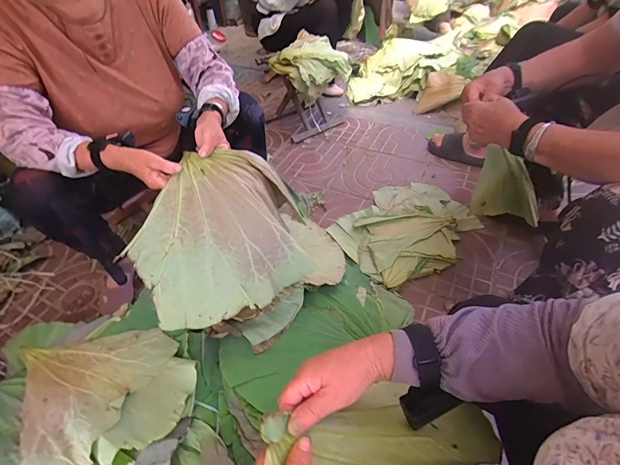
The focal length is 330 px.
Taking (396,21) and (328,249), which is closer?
(328,249)

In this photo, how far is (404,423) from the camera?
0.372m

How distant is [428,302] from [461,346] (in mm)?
610

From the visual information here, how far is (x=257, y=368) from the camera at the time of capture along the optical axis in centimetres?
63.9

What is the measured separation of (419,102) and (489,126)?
1.159 m

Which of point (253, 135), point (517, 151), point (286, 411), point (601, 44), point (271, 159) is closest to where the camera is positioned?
point (286, 411)

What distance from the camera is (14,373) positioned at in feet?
2.100

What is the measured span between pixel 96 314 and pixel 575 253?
1.105 m

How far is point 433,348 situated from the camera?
13.39 inches

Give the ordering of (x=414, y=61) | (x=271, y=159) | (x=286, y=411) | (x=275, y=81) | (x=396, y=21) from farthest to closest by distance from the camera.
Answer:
(x=396, y=21)
(x=275, y=81)
(x=414, y=61)
(x=271, y=159)
(x=286, y=411)

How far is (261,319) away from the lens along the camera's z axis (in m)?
0.707

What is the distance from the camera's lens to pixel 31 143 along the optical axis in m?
0.630

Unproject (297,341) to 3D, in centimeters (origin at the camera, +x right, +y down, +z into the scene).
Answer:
(-2.7, 22.9, 69.2)

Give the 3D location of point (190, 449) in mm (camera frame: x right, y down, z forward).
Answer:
(-205, 373, 565)

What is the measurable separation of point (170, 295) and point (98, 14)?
62.2 cm

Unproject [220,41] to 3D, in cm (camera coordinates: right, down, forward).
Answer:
(-68.4, -146.4, 252.7)

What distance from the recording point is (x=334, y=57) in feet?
4.500

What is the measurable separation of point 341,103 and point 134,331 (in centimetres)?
149.1

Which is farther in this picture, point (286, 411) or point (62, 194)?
point (62, 194)

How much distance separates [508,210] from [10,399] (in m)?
1.083

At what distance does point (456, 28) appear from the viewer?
2196 mm

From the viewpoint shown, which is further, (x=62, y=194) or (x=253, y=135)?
(x=253, y=135)

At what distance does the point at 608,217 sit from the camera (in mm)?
449
